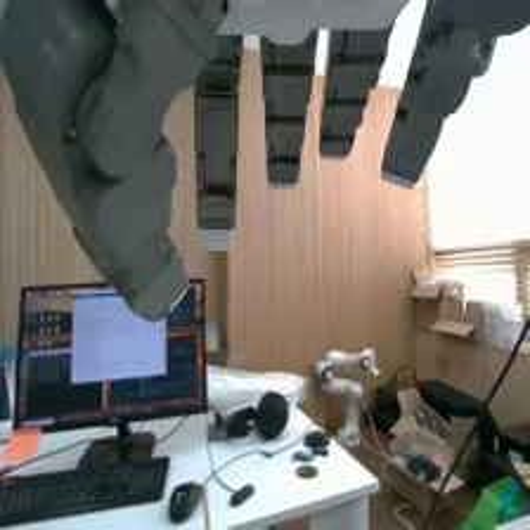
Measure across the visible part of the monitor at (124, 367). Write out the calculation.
Actual span ≈ 53.0 cm
Opposite edges: (17, 367), (204, 367)
Span in the image = 204 - 17 = 187 px
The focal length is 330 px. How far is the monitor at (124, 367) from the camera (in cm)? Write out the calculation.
Depth = focal length × actual span / span in the image = 330 × 53.0 / 187 = 93.5 cm
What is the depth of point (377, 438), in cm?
277.9
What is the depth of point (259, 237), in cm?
266.7
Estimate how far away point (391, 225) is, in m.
3.176
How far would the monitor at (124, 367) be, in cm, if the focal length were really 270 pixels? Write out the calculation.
Depth = focal length × actual span / span in the image = 270 × 53.0 / 187 = 76.5 cm
